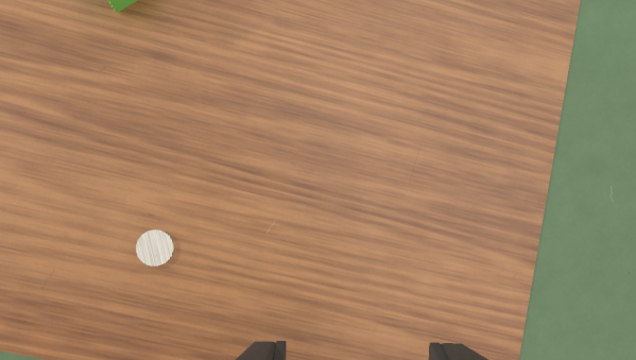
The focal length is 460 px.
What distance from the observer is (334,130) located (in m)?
0.302

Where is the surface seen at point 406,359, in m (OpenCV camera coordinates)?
(0.055, 0.113, 0.293)

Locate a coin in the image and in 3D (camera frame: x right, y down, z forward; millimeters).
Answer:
(154, 247), at (-99, 41, 275)

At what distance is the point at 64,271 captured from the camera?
0.268 m

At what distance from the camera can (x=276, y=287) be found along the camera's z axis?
28.6 centimetres

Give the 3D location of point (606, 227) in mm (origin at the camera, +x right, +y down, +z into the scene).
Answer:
(196, 33, 324)

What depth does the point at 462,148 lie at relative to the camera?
0.314m

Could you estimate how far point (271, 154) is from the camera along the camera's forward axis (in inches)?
11.56

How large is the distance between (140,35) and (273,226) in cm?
14.6

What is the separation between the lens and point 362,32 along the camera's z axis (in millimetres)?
311

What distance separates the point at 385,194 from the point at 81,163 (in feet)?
0.625

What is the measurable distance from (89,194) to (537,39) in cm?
31.4

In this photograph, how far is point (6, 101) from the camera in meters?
0.273

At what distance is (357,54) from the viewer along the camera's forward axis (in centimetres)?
30.9
